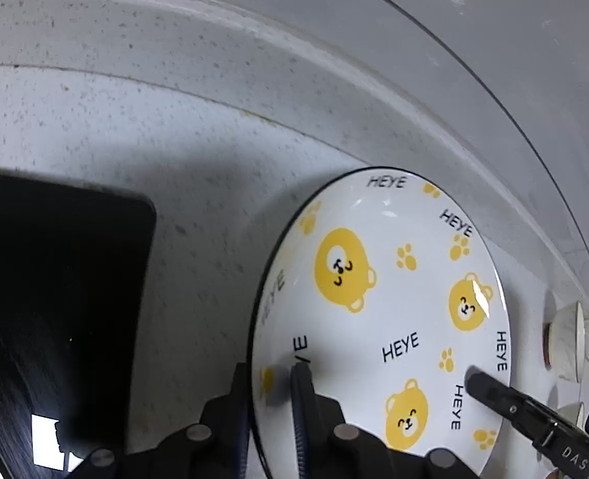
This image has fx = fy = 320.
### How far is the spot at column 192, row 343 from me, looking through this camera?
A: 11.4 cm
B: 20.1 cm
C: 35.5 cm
A

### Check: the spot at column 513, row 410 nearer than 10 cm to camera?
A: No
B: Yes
A

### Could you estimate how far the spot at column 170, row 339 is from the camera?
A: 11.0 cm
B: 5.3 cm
A

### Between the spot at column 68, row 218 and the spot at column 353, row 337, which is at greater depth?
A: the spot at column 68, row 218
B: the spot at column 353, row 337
B

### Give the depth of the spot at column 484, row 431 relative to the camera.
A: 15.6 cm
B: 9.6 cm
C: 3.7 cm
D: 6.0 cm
A

